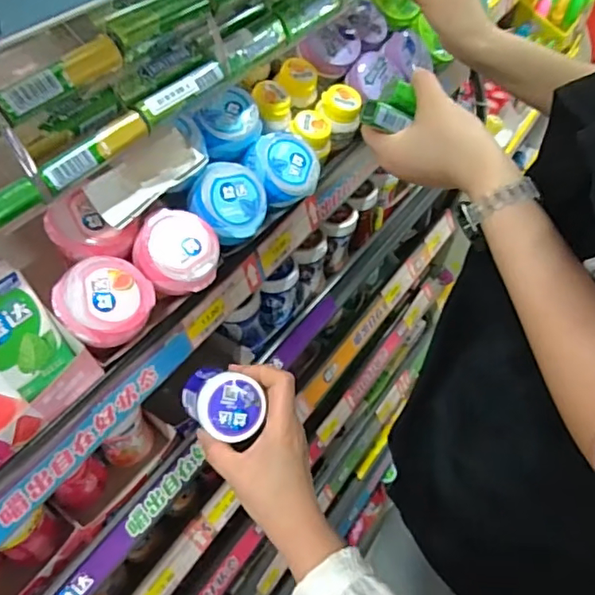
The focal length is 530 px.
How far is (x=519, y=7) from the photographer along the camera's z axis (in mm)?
1102

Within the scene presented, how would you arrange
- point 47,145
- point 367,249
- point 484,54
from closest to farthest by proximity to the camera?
point 47,145
point 484,54
point 367,249

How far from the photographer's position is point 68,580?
43.2cm

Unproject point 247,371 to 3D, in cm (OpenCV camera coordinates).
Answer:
(-4.1, 6.2, 43.7)

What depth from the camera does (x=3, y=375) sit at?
354 millimetres

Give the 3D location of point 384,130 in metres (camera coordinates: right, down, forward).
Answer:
(0.072, -0.138, 0.433)

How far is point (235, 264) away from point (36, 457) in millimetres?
212

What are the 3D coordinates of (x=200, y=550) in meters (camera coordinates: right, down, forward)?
(-0.110, 0.285, 0.590)

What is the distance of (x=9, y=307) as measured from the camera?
34.6 centimetres

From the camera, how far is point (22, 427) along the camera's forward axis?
34.5 cm

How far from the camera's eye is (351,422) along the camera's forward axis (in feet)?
3.297

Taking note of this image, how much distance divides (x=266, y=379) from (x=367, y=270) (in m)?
0.278

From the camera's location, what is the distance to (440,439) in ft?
1.585

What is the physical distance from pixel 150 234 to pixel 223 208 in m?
0.064

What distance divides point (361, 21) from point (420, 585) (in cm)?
76.2

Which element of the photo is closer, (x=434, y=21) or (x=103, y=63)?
(x=103, y=63)

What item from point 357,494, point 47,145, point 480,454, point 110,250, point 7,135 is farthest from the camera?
point 357,494

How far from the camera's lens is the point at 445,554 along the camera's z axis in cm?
54.8

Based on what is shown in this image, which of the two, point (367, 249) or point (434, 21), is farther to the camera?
point (367, 249)

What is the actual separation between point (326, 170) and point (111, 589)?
0.500 metres

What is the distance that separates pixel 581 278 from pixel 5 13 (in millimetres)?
364

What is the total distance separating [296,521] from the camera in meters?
0.396

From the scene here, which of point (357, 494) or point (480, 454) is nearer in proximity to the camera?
point (480, 454)
